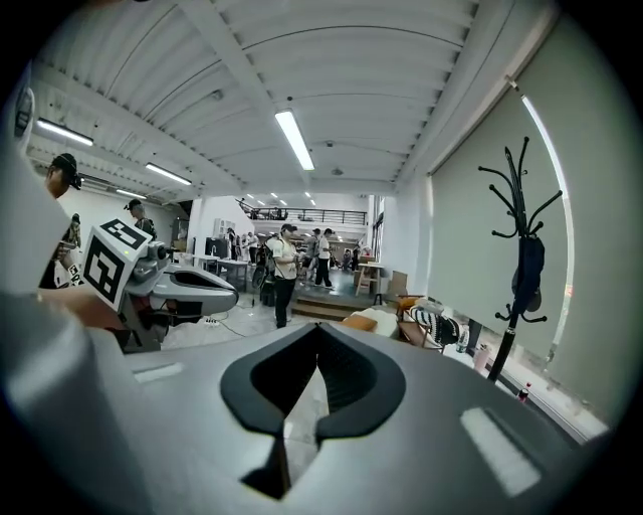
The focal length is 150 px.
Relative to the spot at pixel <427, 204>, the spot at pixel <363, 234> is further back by 10.5 ft.
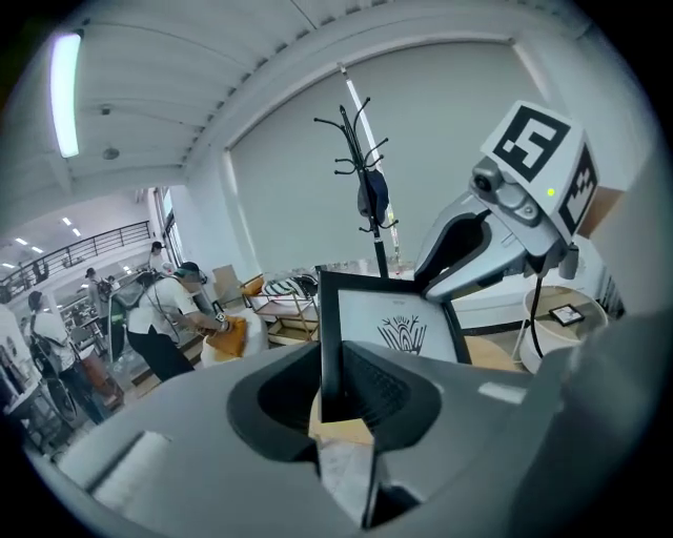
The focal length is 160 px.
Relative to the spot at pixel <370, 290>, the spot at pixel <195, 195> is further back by 6.2 ft.
